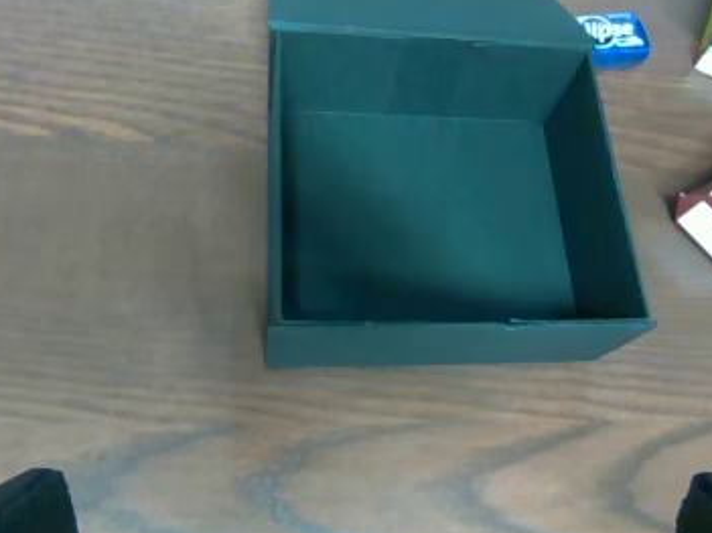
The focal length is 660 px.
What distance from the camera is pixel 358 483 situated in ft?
1.20

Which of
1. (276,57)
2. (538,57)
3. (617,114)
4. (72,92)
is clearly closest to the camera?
(276,57)

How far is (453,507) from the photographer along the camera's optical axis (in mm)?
366

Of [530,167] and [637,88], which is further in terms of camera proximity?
[637,88]

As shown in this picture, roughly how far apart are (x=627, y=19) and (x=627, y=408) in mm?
294

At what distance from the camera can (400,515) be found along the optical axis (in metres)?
0.36

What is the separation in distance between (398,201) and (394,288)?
2.43 inches

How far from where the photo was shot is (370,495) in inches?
14.31

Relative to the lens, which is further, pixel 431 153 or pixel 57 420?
pixel 431 153

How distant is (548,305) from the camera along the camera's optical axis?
1.377 feet

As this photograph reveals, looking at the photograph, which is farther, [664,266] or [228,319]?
[664,266]

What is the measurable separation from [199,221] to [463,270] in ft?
0.55

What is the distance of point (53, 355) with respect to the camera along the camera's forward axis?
0.37 meters

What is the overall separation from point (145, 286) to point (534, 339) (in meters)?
0.23

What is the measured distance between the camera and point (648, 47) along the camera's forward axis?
1.608ft

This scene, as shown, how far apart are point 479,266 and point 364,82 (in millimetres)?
140

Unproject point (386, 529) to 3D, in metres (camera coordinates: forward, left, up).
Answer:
(0.358, -0.017, -0.144)

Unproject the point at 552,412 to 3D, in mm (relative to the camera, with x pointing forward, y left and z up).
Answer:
(395, -119, -88)

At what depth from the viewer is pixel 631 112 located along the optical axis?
1.617 ft

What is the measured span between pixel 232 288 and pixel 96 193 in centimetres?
10.5

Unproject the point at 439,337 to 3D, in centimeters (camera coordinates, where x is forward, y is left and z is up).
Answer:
(33.8, -4.3, -3.6)

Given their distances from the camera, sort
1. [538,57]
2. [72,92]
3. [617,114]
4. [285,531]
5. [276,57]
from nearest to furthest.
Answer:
[285,531] < [276,57] < [538,57] < [72,92] < [617,114]

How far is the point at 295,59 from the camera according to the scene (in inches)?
15.87
